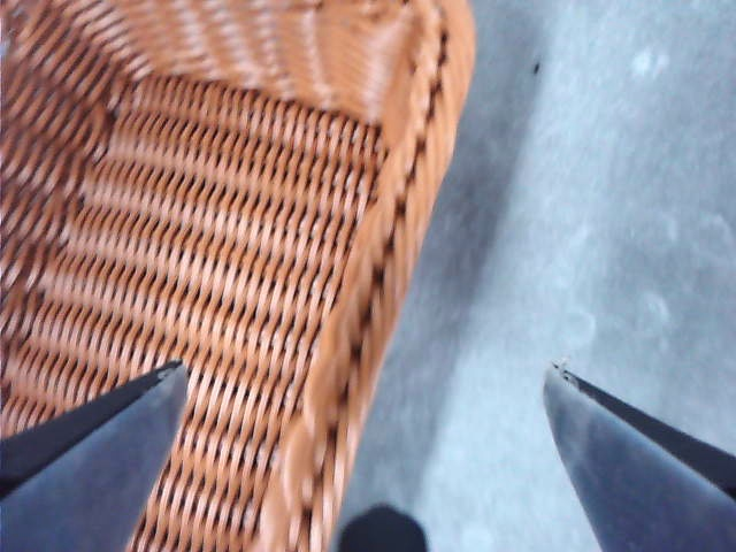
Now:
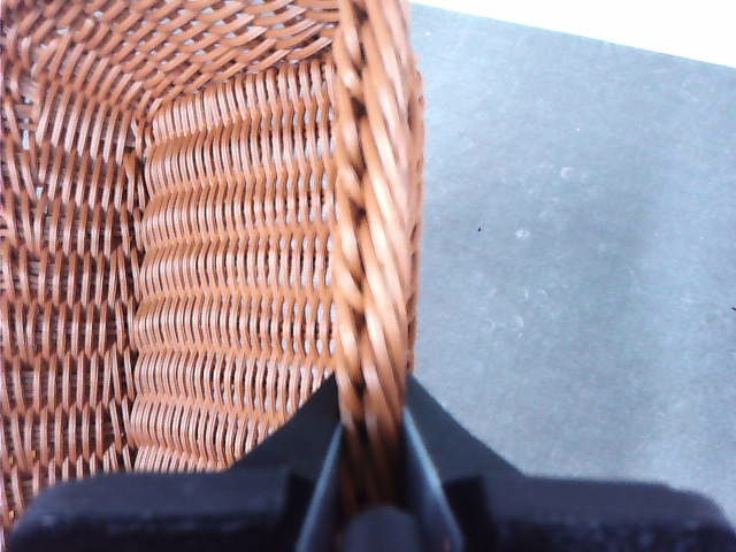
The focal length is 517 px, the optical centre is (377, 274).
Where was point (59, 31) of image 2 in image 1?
out of view
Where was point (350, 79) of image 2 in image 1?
moved
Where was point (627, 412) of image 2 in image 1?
out of view
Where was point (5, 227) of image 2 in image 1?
out of view
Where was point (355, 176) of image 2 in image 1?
moved
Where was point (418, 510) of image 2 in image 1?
on the gripper
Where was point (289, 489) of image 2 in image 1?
on the gripper
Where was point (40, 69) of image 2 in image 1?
out of view
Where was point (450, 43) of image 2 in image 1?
out of view
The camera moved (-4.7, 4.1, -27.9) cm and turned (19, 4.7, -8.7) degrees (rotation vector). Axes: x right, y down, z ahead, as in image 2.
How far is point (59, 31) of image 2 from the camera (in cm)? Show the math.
In image 1: out of view, so can't triangulate
Depth by eye ≈ 19.4 cm
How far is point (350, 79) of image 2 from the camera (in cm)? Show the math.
In image 1: it moved, so can't triangulate
Depth by eye ≈ 8.8 cm
